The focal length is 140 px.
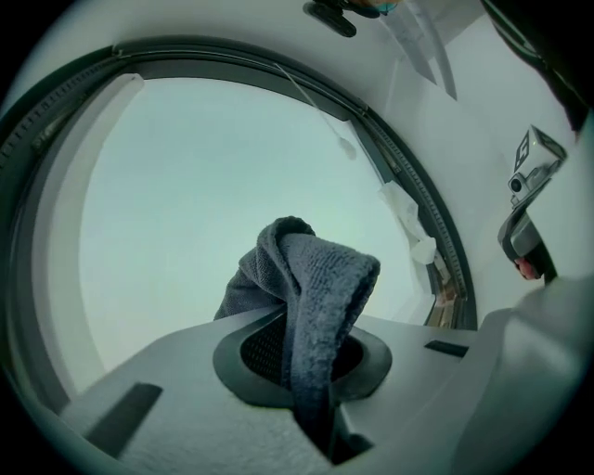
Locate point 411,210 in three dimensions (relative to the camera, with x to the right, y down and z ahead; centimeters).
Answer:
(34.1, -7.8, 34.7)

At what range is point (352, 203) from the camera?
0.332 metres

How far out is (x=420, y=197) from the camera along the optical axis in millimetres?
344

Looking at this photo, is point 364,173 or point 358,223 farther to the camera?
point 364,173

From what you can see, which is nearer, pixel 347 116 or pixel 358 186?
pixel 358 186

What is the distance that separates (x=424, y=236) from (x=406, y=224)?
6.6 centimetres

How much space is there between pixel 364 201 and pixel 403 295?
0.920 ft

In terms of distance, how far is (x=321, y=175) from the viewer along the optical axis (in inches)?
12.25

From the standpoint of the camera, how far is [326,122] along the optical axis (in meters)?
0.417

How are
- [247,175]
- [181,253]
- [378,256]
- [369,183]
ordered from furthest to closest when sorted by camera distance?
[369,183], [378,256], [247,175], [181,253]

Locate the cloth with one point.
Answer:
[311,296]

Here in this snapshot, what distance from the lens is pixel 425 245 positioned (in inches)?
12.90

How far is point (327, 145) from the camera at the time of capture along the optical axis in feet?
1.205

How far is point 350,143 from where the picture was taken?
445 millimetres

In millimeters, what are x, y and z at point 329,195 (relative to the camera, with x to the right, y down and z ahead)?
(71, -91, 302)

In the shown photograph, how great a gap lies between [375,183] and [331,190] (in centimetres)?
22.9

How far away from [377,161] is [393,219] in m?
0.226

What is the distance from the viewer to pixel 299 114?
13.99 inches
